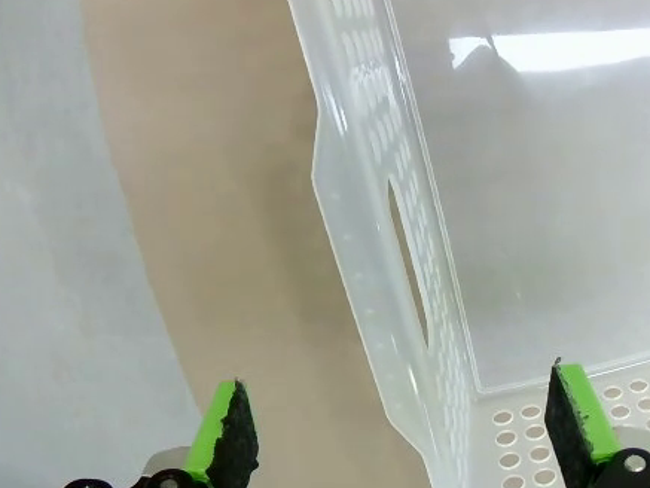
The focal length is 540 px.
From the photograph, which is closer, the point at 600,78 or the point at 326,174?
the point at 326,174

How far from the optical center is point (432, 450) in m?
0.144

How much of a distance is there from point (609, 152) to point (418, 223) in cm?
7.4

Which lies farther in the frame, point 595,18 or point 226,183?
point 226,183

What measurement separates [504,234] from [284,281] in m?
0.086

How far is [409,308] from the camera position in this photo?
0.428 ft

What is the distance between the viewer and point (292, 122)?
18.6 cm

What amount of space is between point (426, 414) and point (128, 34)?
0.539ft

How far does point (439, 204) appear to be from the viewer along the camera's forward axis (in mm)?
188

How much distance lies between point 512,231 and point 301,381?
4.36 inches

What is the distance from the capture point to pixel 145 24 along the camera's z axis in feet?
0.588

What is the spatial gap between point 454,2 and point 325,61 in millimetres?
80

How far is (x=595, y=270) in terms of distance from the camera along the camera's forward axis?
18.9cm

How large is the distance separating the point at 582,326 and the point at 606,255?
3.3cm

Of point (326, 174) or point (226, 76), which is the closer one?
point (326, 174)

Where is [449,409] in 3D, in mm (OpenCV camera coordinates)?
(40, 54, 166)

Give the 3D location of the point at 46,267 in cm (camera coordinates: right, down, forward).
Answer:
(-48.3, 4.3, 85.1)

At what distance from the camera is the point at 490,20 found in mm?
160

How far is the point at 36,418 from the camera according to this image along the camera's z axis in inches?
40.60

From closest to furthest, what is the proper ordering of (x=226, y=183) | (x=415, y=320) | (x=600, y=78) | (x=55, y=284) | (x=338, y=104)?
(x=338, y=104) < (x=415, y=320) < (x=600, y=78) < (x=226, y=183) < (x=55, y=284)

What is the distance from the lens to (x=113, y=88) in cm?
19.1

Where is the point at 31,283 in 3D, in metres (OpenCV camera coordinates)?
(-0.528, 0.074, 0.873)

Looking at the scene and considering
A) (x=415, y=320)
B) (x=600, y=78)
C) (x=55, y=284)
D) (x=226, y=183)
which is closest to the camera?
(x=415, y=320)
